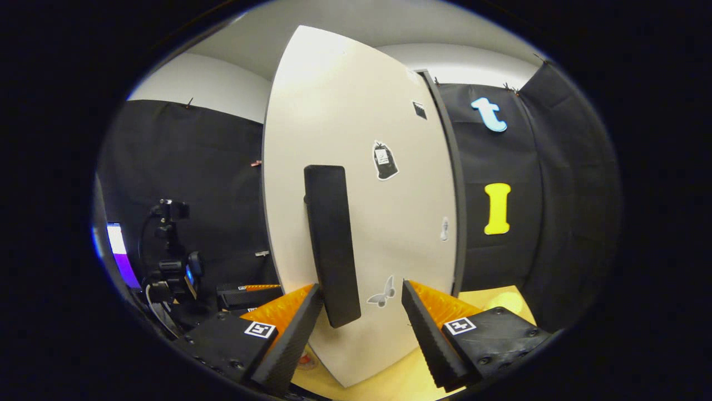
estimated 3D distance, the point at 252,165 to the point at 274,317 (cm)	132.7
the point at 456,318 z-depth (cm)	7.1
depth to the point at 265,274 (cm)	101.9
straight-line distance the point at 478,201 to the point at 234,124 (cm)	183.4
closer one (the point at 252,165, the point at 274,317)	point at 274,317
